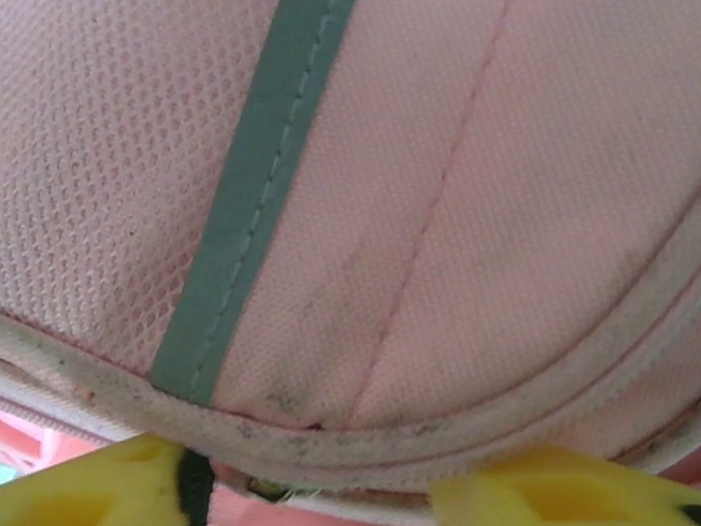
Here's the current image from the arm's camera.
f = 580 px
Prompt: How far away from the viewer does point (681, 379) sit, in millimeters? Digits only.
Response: 87

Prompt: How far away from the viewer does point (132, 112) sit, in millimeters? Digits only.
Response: 80

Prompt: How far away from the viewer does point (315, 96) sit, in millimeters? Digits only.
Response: 78

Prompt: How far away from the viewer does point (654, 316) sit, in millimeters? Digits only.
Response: 78

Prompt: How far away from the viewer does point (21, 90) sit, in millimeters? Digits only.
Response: 82

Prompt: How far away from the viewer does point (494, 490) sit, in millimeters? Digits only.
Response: 71

